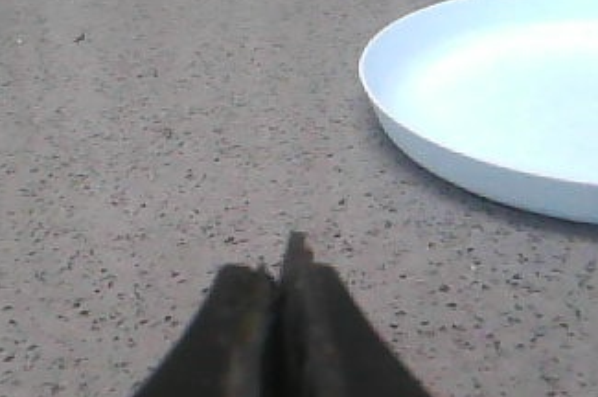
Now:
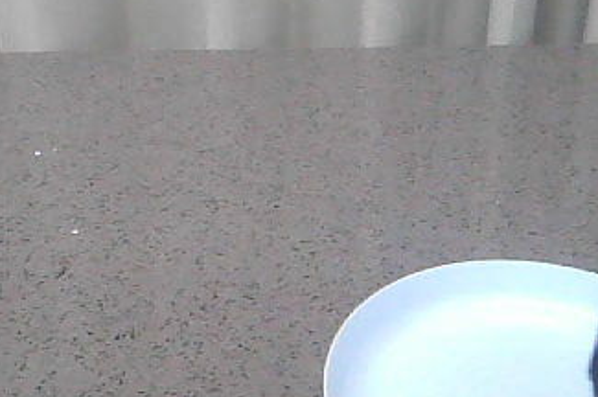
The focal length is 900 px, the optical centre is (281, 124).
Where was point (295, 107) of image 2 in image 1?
out of view
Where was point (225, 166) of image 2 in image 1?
out of view
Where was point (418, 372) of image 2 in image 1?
[463, 84]
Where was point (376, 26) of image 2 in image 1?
out of view
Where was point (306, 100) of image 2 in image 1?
out of view
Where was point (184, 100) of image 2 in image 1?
out of view
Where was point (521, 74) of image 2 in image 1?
out of view
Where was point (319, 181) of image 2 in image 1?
out of view
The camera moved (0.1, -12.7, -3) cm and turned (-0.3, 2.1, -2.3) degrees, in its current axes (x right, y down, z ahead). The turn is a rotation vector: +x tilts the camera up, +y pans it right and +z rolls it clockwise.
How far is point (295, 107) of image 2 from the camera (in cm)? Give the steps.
Same point in image 1: out of view, so can't triangulate
Estimated depth ≈ 66.0 cm
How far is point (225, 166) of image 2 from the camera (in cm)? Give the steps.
Same point in image 1: out of view, so can't triangulate
Estimated depth ≈ 57.8 cm
